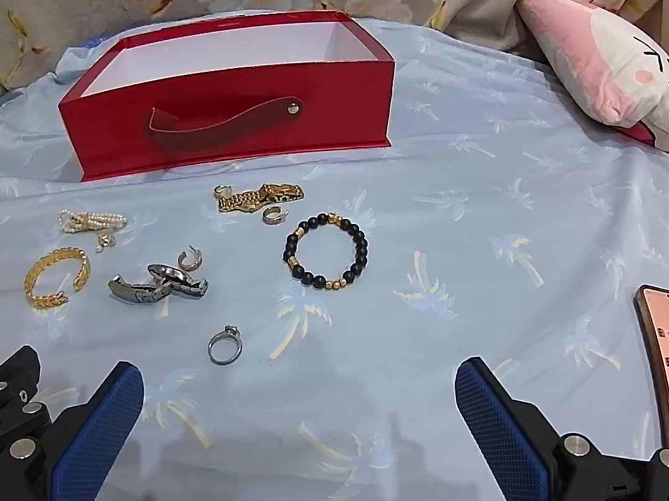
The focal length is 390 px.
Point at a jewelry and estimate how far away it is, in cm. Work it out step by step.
Position in the image: (337, 220)
Endpoints: (283, 251), (367, 251)
Span in pixels = 367 − 283 = 84 px
Real span ≈ 5.8 cm
Depth = focal length × real span / span in pixels = 390 × 5.8 / 84 = 26.9 cm
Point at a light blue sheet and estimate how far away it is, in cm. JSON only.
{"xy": [310, 493], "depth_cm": 16.3}
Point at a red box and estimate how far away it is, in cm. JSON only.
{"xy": [205, 90], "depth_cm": 31.6}
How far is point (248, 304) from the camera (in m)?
0.24
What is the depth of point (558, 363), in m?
0.20
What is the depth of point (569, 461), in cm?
5.8
